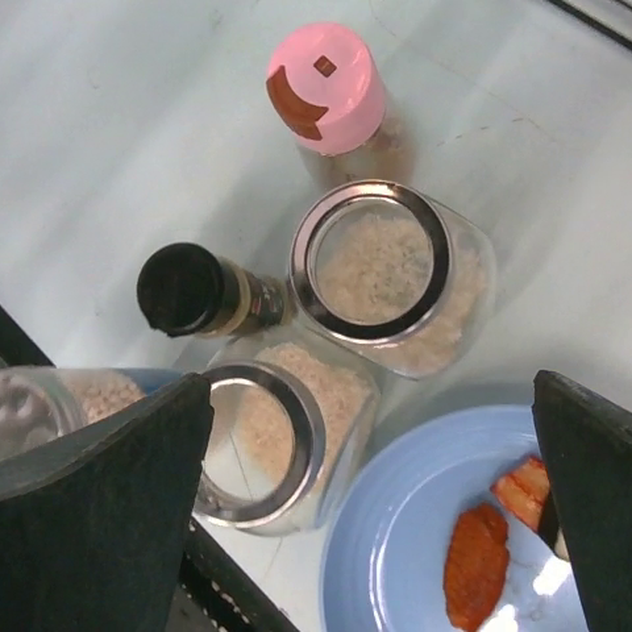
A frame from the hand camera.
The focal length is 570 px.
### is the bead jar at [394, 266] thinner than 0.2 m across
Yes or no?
Yes.

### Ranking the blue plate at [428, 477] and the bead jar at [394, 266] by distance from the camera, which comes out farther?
The blue plate.

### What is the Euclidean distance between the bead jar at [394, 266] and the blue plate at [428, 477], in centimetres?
13.7 cm.

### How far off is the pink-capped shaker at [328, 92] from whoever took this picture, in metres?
0.235 m.

